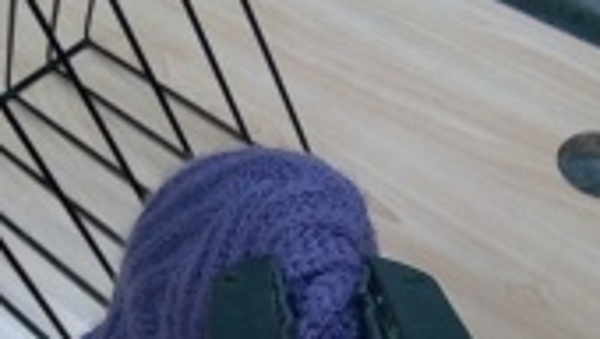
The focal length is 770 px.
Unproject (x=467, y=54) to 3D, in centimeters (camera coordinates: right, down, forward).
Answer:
(10.0, -6.7, 48.4)

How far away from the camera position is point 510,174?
0.420 metres

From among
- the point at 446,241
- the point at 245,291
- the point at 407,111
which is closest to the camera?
the point at 245,291

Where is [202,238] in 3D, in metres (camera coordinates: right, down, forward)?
(-0.019, 0.013, 0.147)

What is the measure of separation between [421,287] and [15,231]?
0.330 meters

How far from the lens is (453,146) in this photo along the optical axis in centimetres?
43.4

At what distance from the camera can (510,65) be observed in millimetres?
478

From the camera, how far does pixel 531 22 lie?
0.503m

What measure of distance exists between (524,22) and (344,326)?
43.5cm

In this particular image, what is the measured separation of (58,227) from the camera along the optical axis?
1.290 ft

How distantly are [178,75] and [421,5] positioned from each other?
6.48 inches

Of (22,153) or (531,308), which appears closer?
(531,308)

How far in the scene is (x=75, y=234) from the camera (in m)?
0.390

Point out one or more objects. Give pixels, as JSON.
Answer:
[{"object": "purple beanie", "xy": [248, 248]}, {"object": "wire rack", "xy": [37, 61]}]

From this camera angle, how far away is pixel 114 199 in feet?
1.330

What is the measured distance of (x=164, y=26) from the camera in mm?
500

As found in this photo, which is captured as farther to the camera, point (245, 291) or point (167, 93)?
point (167, 93)

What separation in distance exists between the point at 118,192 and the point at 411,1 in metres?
0.233
